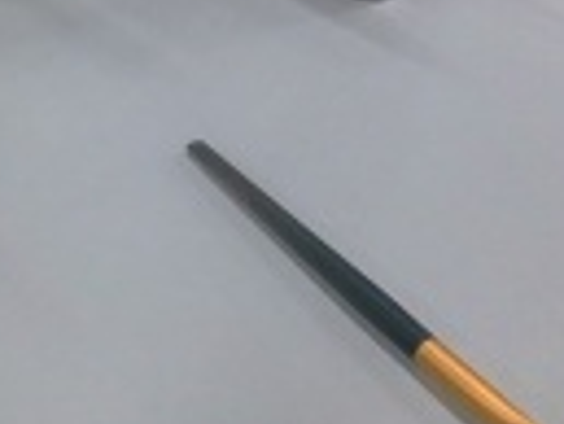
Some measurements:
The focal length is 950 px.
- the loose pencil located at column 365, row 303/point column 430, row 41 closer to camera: the loose pencil located at column 365, row 303
